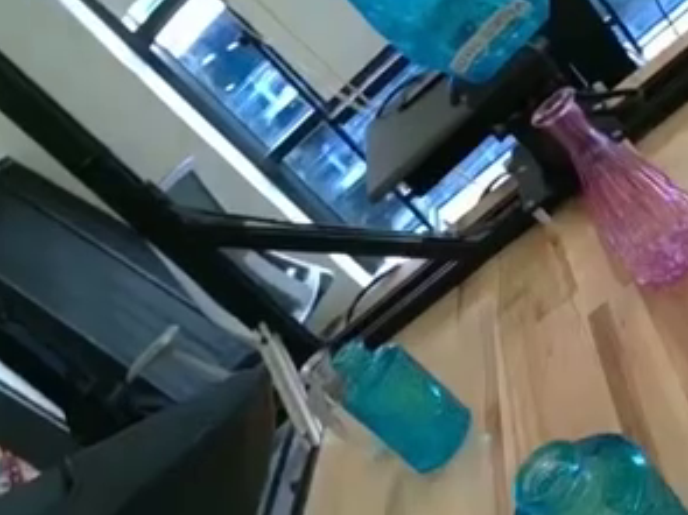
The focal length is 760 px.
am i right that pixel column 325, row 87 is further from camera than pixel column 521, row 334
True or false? True
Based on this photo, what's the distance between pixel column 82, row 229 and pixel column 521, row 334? 10.4 feet
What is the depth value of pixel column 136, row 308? 10.7 feet
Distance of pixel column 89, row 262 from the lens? 11.2 feet
